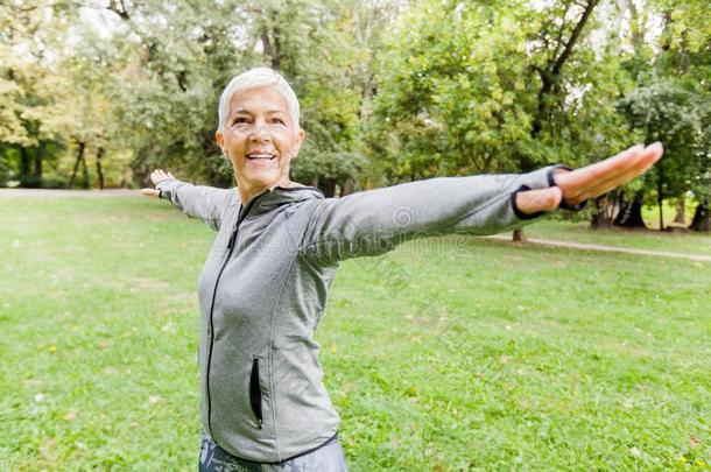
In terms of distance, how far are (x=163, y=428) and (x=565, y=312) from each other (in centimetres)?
614

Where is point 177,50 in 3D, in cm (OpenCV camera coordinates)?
(-598, -624, 1686)

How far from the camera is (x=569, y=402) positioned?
183 inches

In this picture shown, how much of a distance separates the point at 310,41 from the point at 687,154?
13.4 metres

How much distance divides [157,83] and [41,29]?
410cm

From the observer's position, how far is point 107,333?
6.14m

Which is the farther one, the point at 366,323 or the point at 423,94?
the point at 423,94

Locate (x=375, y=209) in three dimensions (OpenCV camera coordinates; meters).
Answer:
(0.05, -0.06, 1.14)

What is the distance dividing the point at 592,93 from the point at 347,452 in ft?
43.8

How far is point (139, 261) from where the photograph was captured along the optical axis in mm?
10883

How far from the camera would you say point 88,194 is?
108 feet

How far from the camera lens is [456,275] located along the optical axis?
1070 cm

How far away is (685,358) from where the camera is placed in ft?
19.6

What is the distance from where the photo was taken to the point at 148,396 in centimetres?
455

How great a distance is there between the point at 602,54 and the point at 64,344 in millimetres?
14694

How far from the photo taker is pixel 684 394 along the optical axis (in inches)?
193

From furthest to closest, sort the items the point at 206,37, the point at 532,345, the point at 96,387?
the point at 206,37 → the point at 532,345 → the point at 96,387

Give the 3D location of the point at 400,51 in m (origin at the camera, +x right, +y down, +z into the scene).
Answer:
(1.40, -5.75, 15.62)

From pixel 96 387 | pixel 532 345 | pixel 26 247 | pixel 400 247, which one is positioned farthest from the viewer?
pixel 26 247

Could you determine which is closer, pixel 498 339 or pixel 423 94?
pixel 498 339

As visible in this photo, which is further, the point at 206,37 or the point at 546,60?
the point at 206,37

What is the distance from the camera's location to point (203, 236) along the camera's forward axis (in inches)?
599

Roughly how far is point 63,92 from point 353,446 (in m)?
18.1
